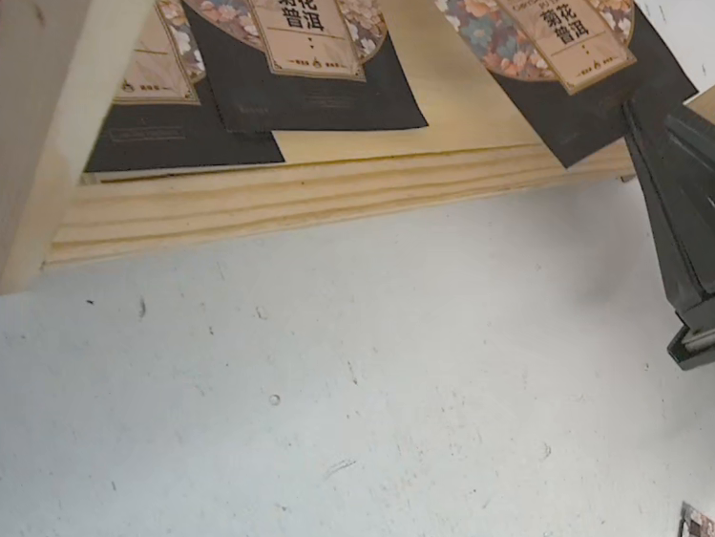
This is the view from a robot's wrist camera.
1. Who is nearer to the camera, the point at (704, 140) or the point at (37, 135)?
The point at (37, 135).
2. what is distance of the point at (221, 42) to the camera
28.7 cm.
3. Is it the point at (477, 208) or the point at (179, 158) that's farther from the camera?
The point at (477, 208).
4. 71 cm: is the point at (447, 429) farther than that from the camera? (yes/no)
No.
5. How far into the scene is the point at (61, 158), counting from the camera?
17.9 cm.
